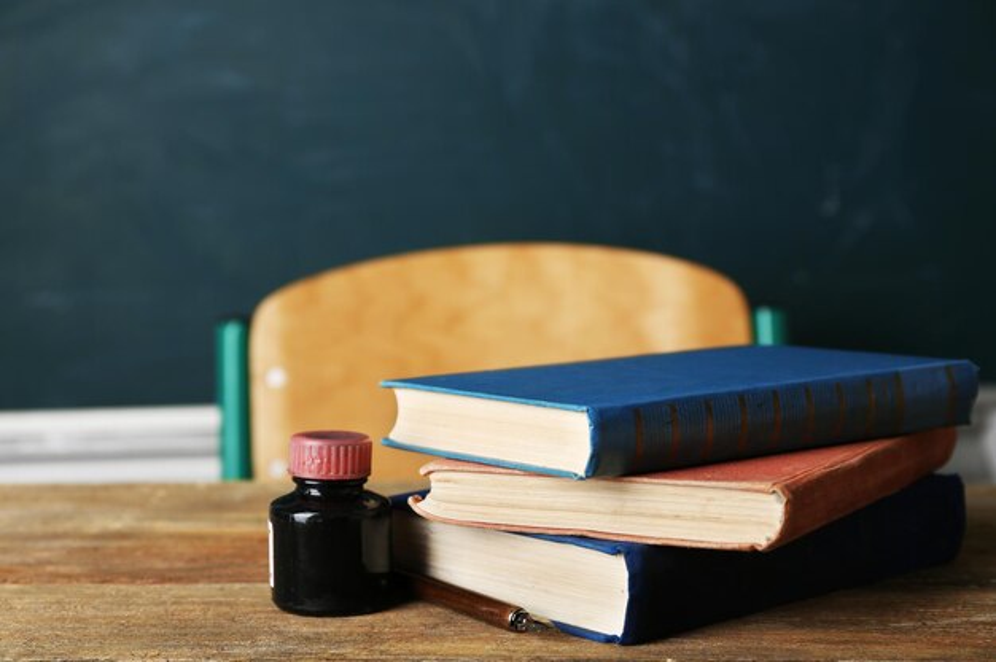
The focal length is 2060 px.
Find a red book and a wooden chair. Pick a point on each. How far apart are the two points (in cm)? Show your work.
Red book: pixel (688, 495), depth ≈ 78.1 cm
Wooden chair: pixel (465, 330), depth ≈ 143.2 cm
Difference in the image plane ≈ 11.4 cm
Depth difference = 143.2 - 78.1 = 65.1 cm
Straight-line distance = √(difference in the image plane² + depth difference²) = √(11.4² + 65.1²) = 66.1 cm
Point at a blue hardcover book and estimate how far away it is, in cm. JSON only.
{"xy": [678, 409], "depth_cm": 80.3}
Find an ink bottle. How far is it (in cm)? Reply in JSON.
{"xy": [330, 530], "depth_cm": 81.3}
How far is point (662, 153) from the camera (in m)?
1.818
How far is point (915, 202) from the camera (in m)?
1.846
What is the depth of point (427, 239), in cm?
179.6
